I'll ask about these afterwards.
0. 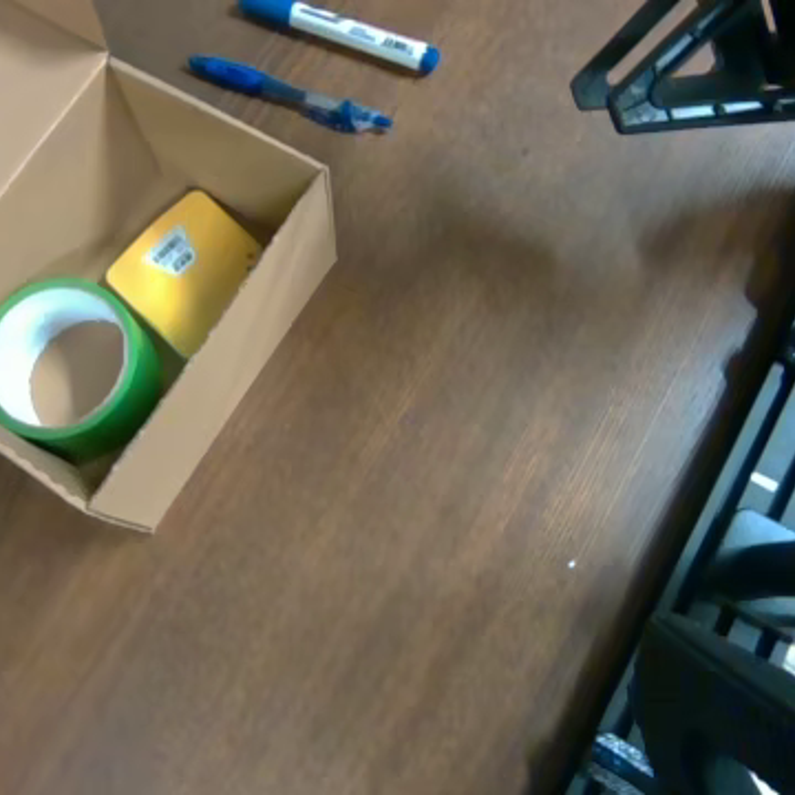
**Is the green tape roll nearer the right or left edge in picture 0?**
left

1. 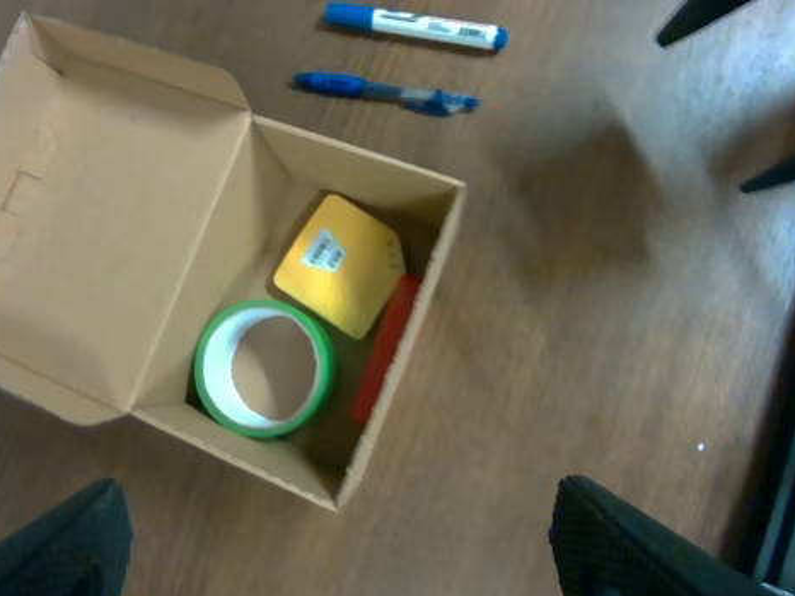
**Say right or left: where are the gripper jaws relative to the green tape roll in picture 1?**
right

